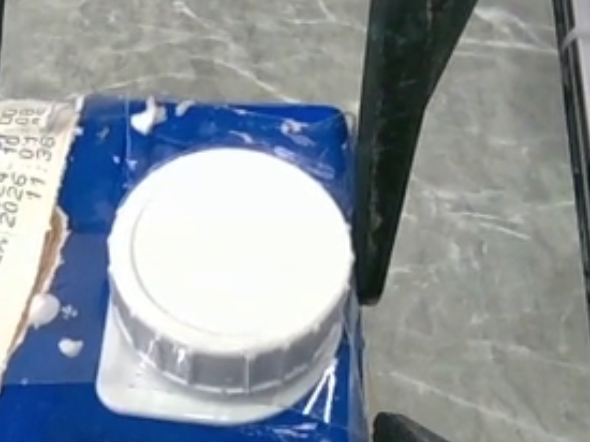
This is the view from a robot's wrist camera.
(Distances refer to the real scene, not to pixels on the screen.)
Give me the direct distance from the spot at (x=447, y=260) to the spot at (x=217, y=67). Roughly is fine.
0.21 m
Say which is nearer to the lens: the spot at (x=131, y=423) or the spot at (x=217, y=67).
the spot at (x=131, y=423)
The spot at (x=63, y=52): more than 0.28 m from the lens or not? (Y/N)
Y
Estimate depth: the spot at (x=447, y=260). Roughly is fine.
0.43 m
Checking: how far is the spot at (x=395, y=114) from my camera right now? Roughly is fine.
0.11 m
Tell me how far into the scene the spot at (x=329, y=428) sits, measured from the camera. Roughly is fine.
0.10 m
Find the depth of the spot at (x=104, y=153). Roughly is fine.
0.12 m
